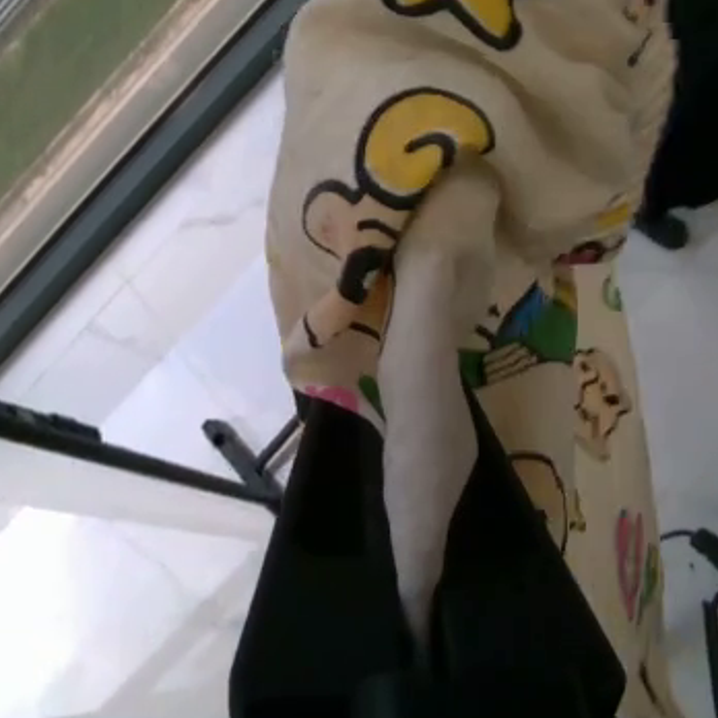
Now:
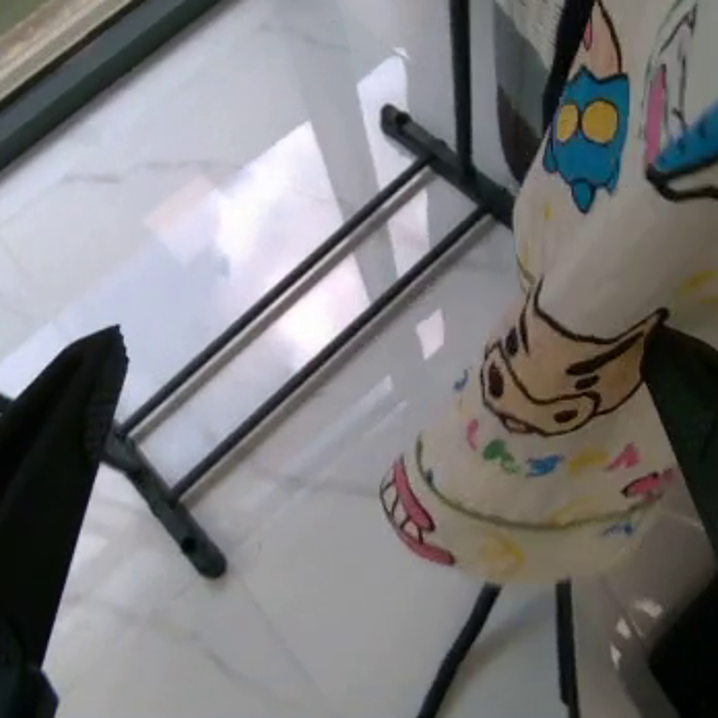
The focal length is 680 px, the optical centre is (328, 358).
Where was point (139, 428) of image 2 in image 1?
[271, 461]
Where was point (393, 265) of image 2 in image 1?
hidden
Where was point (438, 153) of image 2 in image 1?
hidden
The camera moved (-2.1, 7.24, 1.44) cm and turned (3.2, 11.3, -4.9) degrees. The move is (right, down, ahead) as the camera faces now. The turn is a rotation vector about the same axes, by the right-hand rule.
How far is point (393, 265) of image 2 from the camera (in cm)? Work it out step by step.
In image 1: hidden, so can't triangulate
Depth ≈ 77.4 cm
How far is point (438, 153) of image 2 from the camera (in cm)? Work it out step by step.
In image 1: hidden, so can't triangulate
Depth ≈ 79.5 cm
